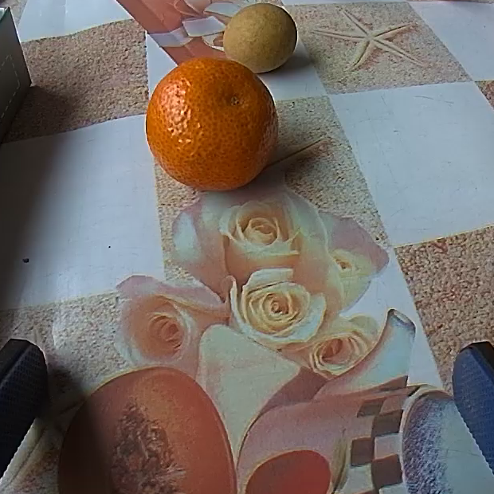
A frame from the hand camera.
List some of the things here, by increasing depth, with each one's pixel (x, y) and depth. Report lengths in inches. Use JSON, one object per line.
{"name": "orange fruit", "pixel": [211, 123], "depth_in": 4.9}
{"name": "brown round fruit", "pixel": [260, 37], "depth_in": 6.5}

